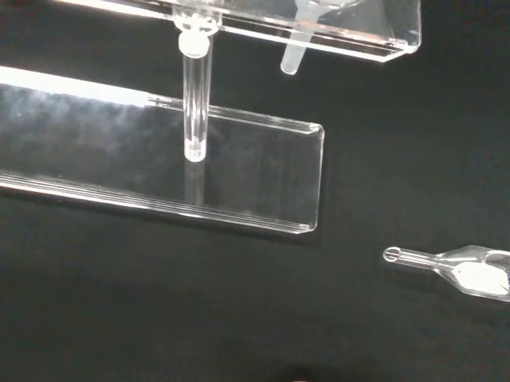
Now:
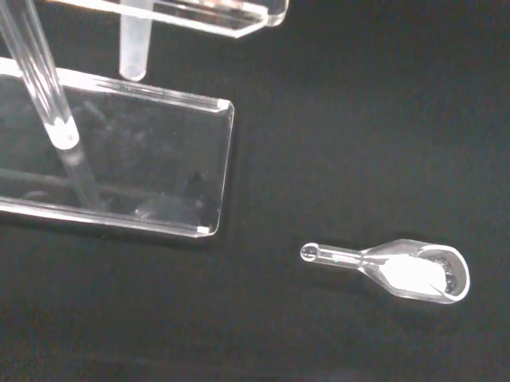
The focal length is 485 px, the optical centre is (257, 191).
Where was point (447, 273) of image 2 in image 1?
[508, 276]
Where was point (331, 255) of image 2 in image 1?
[411, 257]
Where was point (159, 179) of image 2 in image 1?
[266, 187]
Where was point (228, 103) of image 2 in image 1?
[318, 126]
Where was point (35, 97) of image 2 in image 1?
[191, 116]
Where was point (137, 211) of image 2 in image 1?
[250, 211]
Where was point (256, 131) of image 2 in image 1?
[343, 152]
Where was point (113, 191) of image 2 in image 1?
[230, 195]
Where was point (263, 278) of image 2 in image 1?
[352, 271]
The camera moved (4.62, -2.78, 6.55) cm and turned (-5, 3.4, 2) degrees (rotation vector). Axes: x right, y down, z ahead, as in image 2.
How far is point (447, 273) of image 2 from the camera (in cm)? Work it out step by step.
Same point in image 1: (508, 276)
Lens distortion: small
Corrected for the turn = (508, 276) rotated by (5, -3.4, -2) degrees = (472, 223)
Disparity in y = 223 − 273 = -50 px
Pixels from centre = 223 − 191 = 32 px
Depth = (focal length × move down − pixels from centre × move ahead) / disparity = (485 × (-2.78) − 32 × 6.55) / (-50) = (-1348.3 − 209.6) / (-50) = -1557.9 / (-50) = 31.2 cm
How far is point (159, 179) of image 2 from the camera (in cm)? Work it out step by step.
Same point in image 1: (266, 187)
Lens distortion: small
Corrected for the turn = (266, 187) rotated by (5, -3.4, -2) degrees = (236, 145)
Disparity in x = 236 − 159 = 77 px
Pixels from centre = 236 − 257 = -21 px
Depth = (focal length × move right − pixels from centre × move ahead) / disparity = (485 × 4.62 − (-21) × 6.55) / 77 = (2240.7 − (-137.55)) / 77 = 2378.25 / 77 = 30.9 cm
